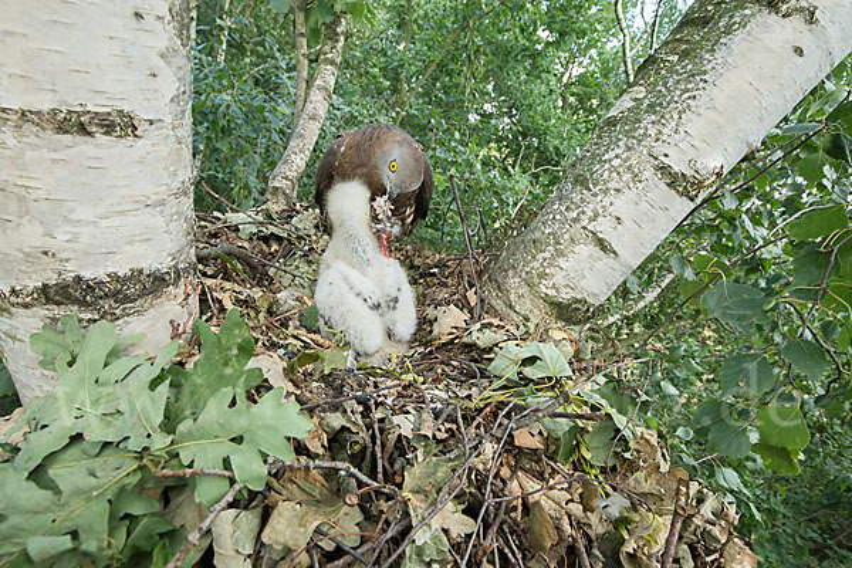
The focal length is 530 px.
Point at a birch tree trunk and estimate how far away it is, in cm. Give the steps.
Location: (310, 117)
Edges: (276, 209), (345, 13)
Apparent size = √((345 - 276)² + (209 - 13)²) = 208 px
Real size ≈ 44.4 cm
Depth = focal length × real size / apparent size = 530 × 44.4 / 208 = 113.1 cm
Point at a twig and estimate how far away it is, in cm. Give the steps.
Location: (709, 286)
Edges: (639, 342), (785, 235)
Apparent size = √((785 - 639)² + (342 - 235)²) = 181 px
Real size ≈ 19.7 cm
Depth = focal length × real size / apparent size = 530 × 19.7 / 181 = 57.7 cm
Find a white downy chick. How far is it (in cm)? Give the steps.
Location: (362, 280)
Edges: (337, 183), (382, 361)
Apparent size = √((382 - 337)² + (361 - 183)²) = 184 px
Real size ≈ 27.3 cm
Depth = focal length × real size / apparent size = 530 × 27.3 / 184 = 78.6 cm
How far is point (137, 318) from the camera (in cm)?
44.3
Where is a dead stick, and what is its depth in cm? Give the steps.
Location: (469, 249)
Edges: (452, 172), (479, 318)
Apparent size = √((479 - 452)² + (318 - 172)²) = 148 px
Real size ≈ 20.5 cm
Depth = focal length × real size / apparent size = 530 × 20.5 / 148 = 73.4 cm
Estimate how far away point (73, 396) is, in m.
0.370
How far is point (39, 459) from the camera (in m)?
0.347
